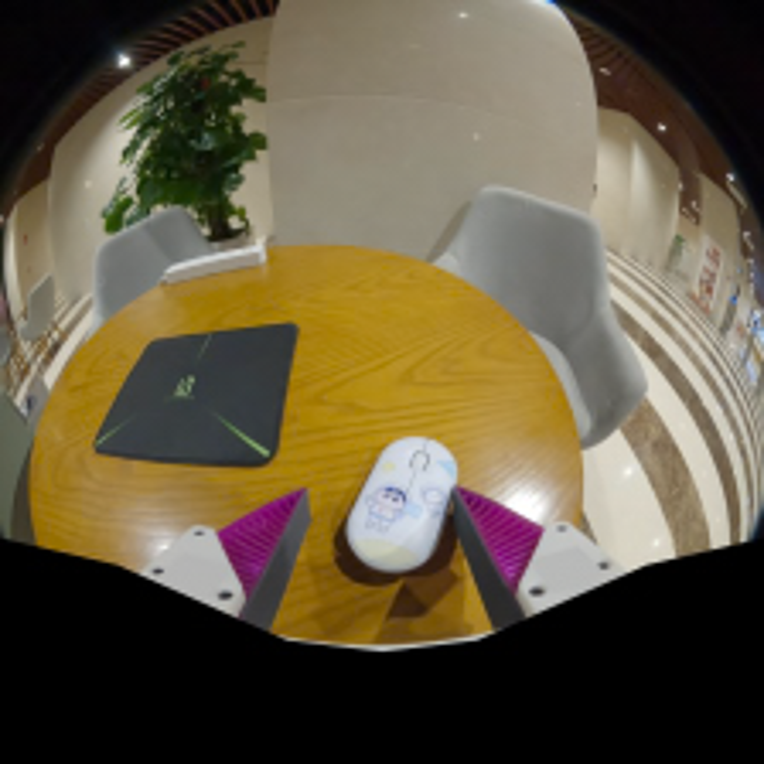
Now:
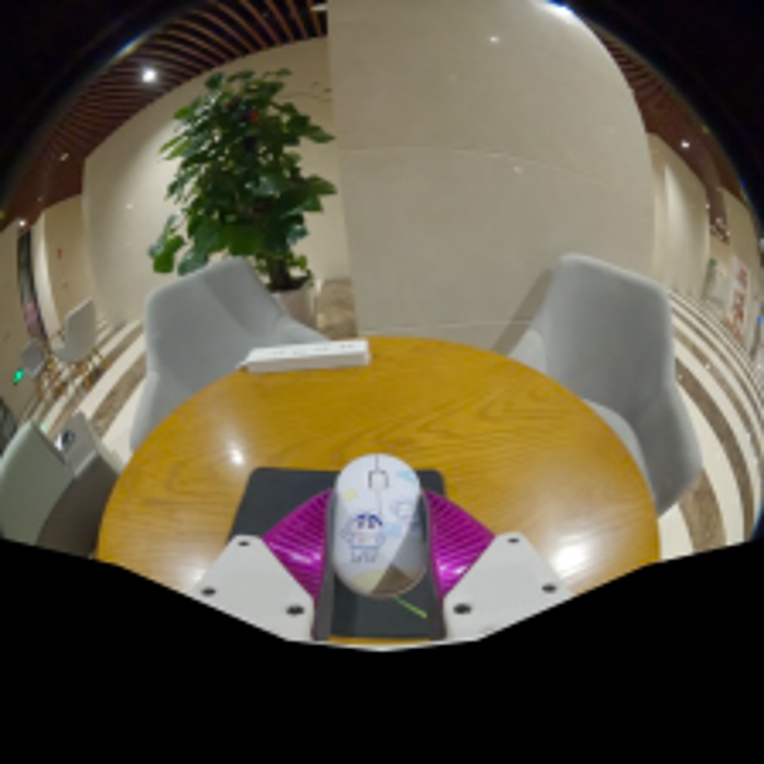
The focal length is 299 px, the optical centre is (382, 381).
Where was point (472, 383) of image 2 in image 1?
[353, 269]
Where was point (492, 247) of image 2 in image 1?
[410, 179]
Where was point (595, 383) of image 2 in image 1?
[519, 308]
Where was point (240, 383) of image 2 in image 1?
[157, 296]
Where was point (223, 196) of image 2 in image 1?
[169, 154]
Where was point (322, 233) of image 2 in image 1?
[267, 190]
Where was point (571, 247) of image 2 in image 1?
[496, 182]
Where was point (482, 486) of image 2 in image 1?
[337, 336]
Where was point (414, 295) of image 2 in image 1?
[332, 224]
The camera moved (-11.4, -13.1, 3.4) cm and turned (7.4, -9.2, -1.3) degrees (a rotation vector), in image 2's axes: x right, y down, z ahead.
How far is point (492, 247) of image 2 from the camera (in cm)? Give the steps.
Match in image 1: (410, 179)
Lens distortion: too large to triangulate
Depth ~ 88.6 cm
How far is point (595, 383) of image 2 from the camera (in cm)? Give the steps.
Match in image 1: (519, 308)
Lens distortion: too large to triangulate
Depth ~ 85.5 cm
